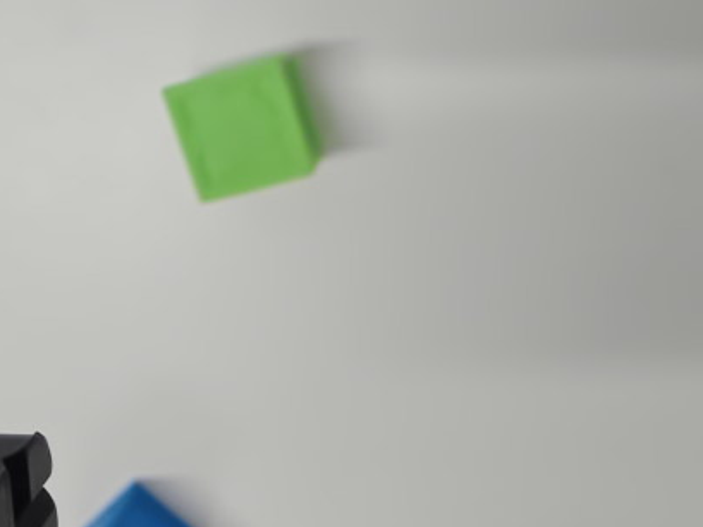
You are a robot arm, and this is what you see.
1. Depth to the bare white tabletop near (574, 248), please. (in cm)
45.0 cm
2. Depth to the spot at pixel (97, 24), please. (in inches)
17.2 in
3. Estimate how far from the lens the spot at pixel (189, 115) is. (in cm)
39.5 cm
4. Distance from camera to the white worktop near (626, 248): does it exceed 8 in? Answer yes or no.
yes
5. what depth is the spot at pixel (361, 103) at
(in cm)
43.8 cm
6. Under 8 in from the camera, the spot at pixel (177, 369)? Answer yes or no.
no
